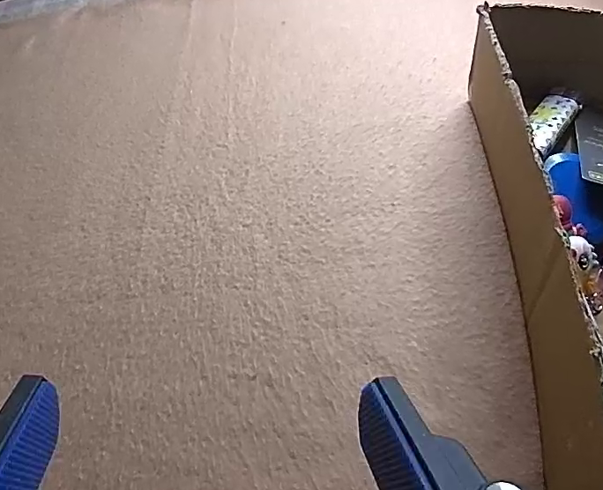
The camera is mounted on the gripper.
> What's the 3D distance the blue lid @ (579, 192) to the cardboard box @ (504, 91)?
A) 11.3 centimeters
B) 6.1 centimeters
B) 6.1 centimeters
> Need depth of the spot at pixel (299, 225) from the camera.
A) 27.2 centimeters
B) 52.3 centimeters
A) 27.2 centimeters
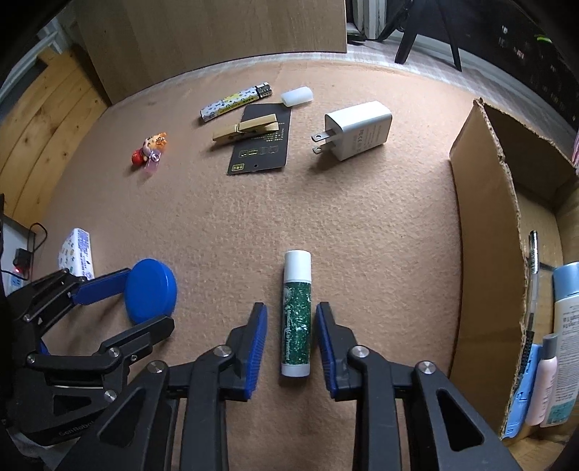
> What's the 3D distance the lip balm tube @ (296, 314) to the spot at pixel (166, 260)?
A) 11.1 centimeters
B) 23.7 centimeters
A) 11.1 centimeters
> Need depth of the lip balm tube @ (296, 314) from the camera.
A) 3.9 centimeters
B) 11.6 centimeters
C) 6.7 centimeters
B) 11.6 centimeters
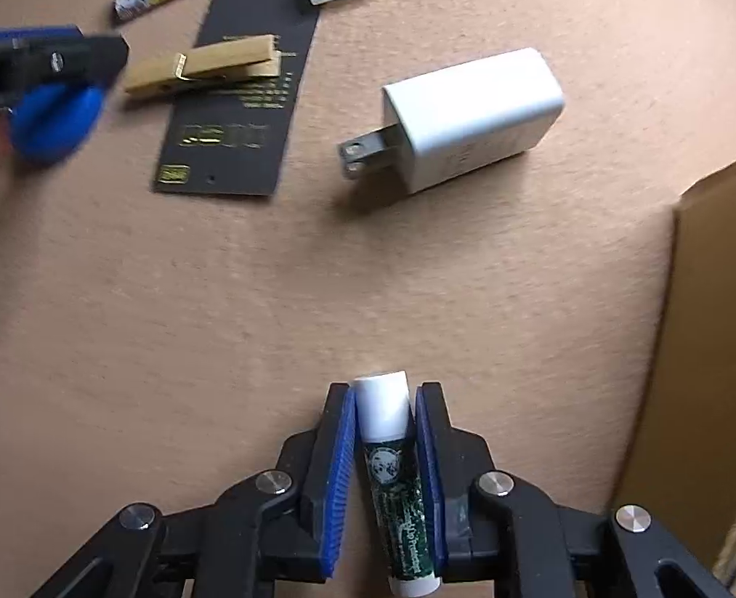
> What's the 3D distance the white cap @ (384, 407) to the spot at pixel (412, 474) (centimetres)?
2.0 centimeters
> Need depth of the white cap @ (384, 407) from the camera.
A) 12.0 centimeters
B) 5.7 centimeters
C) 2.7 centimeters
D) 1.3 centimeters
A) 12.0 centimeters
